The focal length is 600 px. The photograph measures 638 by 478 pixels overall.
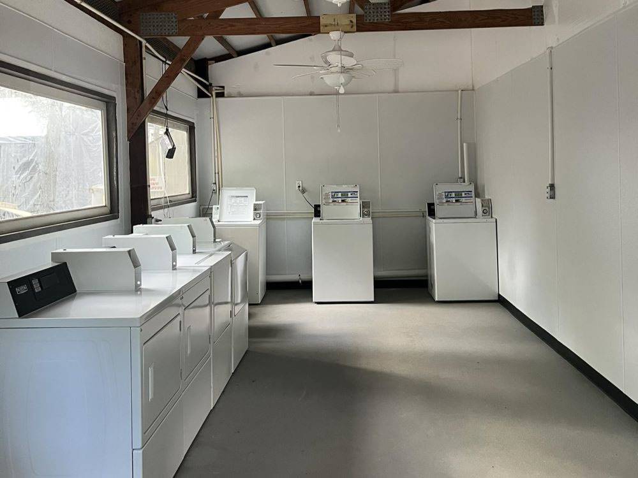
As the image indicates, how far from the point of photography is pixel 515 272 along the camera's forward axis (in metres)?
5.66

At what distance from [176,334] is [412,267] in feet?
16.4

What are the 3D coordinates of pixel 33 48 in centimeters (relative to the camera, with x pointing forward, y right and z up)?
(342, -162, 108)

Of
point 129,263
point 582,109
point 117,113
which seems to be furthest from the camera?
point 117,113

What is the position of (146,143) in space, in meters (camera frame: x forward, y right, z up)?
(4.97, -1.43, 0.79)

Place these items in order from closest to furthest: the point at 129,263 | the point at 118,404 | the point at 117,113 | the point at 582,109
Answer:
the point at 118,404
the point at 129,263
the point at 582,109
the point at 117,113

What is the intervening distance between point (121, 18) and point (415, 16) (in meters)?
2.40

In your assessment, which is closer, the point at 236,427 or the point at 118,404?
the point at 118,404

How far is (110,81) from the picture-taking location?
450 centimetres

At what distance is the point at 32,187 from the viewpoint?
11.6 ft

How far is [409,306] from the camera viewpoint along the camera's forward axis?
6.33m

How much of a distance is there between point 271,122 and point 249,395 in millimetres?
4305

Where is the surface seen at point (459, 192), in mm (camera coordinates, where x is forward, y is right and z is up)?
(6672, 1556, 521)

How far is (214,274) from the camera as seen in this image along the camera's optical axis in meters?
3.62

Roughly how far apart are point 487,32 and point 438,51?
37.8 inches

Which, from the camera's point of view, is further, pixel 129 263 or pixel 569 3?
pixel 569 3

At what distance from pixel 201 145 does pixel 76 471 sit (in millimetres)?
5635

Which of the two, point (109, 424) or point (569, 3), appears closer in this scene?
point (109, 424)

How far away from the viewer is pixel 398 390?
384cm

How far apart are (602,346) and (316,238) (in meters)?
3.30

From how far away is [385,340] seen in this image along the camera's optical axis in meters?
5.03

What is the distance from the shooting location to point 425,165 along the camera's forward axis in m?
7.29

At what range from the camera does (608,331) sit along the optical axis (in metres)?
3.64
